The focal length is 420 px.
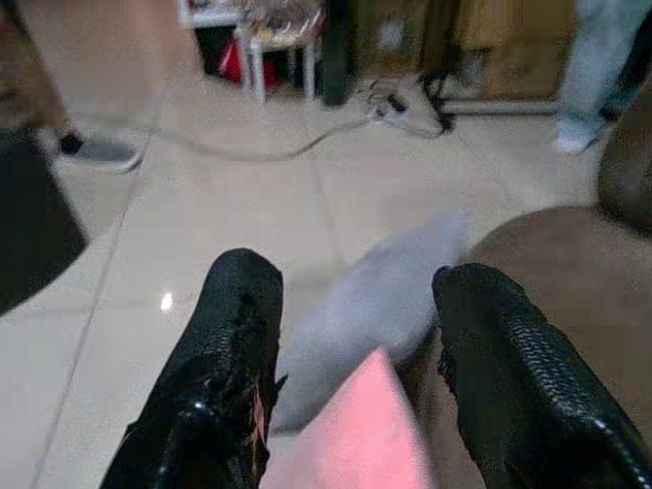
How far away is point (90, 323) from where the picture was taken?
0.902m

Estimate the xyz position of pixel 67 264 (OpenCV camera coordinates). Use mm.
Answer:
(-636, 50, 1027)

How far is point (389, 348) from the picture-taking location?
44.3 cm

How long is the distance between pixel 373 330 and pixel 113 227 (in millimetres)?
921

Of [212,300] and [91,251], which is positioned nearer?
[212,300]

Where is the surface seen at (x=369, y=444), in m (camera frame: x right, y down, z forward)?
(0.040, 0.181, 0.379)

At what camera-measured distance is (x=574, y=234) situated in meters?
0.495

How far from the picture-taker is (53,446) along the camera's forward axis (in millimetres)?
726

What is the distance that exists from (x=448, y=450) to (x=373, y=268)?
0.240 metres

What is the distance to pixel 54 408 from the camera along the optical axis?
77.4cm

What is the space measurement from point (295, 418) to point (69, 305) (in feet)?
2.032

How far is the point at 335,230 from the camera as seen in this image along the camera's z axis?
1.093 meters

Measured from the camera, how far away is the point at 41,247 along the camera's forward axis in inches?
37.50

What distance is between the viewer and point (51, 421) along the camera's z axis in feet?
2.483

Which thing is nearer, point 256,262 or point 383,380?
point 256,262

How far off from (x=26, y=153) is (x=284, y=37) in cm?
91.3

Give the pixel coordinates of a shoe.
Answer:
[94,151]

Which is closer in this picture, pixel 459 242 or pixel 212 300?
pixel 212 300

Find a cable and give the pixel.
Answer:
[289, 156]
